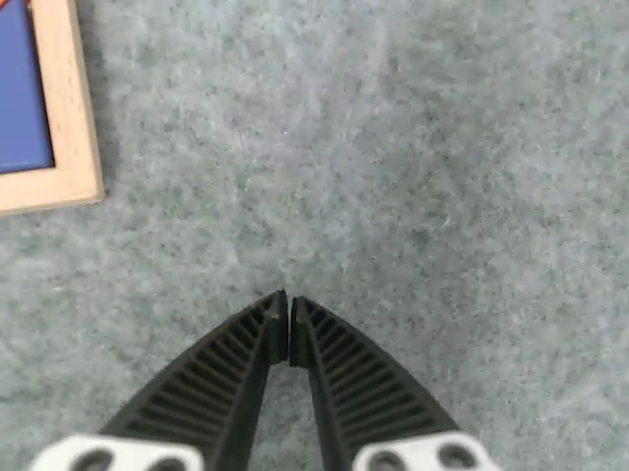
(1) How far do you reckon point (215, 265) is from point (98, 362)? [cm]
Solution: about 4.5cm
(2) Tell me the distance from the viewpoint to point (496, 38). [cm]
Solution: about 16.7cm
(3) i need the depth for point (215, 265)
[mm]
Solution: about 143mm
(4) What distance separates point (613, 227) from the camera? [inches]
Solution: about 6.6in
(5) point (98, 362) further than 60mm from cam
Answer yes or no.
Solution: yes
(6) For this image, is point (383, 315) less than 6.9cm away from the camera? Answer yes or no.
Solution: no
